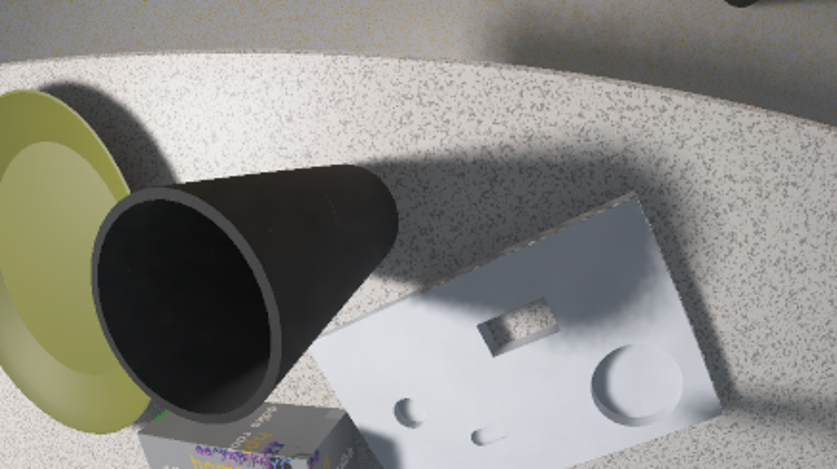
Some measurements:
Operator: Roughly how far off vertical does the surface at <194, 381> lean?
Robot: around 5°
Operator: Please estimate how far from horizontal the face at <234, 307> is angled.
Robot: around 85°
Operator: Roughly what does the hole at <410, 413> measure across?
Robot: around 1.5 centimetres
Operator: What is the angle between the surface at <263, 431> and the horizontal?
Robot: around 90°
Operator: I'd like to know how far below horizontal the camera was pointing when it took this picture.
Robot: around 68°
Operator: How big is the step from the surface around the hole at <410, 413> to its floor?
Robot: around 0.6 centimetres
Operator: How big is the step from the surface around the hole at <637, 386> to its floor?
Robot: around 0.8 centimetres
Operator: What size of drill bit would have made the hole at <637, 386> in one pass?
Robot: around 3.8 centimetres
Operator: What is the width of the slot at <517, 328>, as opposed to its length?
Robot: around 1.5 centimetres
